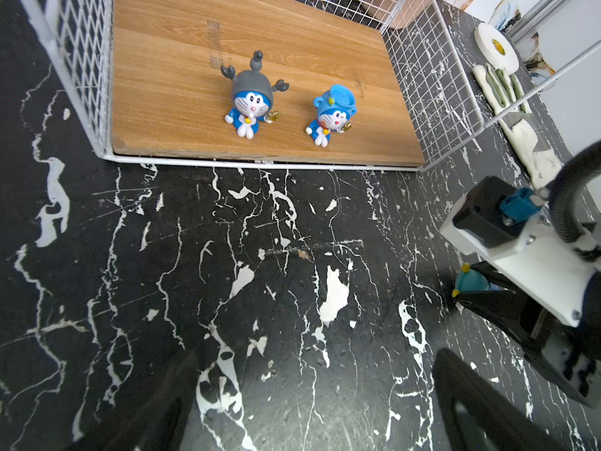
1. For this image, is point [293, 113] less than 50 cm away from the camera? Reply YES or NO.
YES
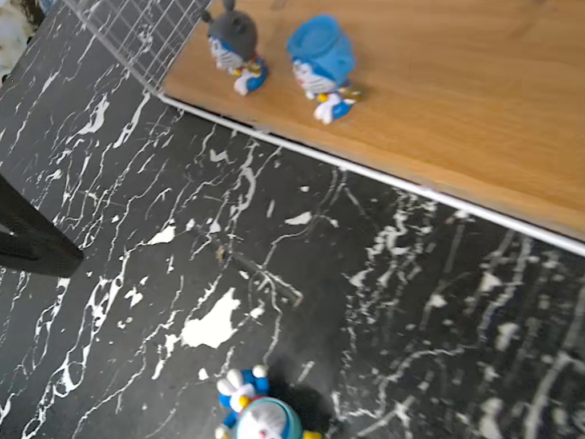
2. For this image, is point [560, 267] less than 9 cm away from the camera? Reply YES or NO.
NO
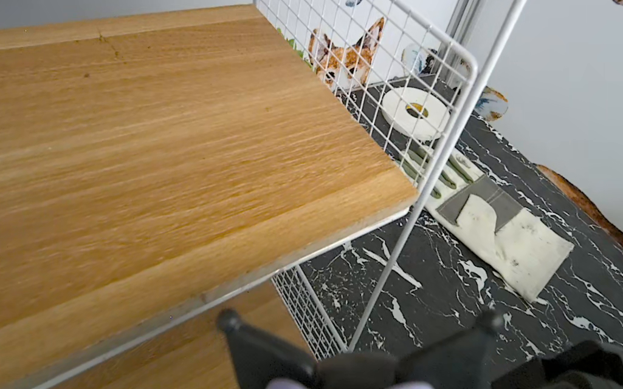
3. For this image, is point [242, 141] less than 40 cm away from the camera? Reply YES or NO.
YES
